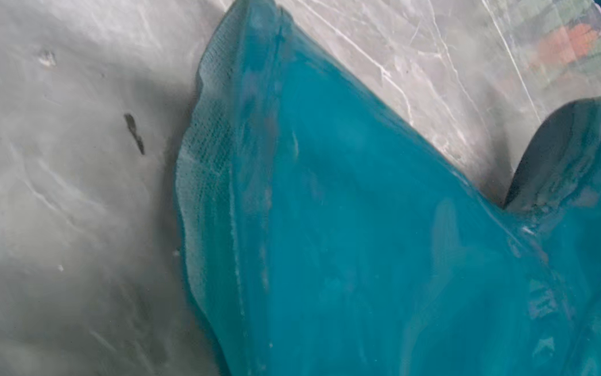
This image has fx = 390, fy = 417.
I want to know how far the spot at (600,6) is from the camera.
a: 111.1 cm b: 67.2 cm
b

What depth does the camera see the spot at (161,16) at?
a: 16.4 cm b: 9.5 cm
a

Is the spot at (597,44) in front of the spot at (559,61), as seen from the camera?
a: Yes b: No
b

